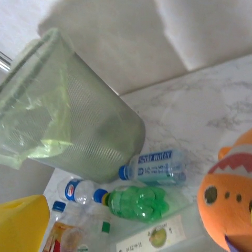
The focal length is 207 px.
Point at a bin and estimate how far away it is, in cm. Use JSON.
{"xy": [71, 131], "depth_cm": 35.9}
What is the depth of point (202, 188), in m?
0.262
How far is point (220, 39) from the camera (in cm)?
44.7
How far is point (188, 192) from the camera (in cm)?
36.5
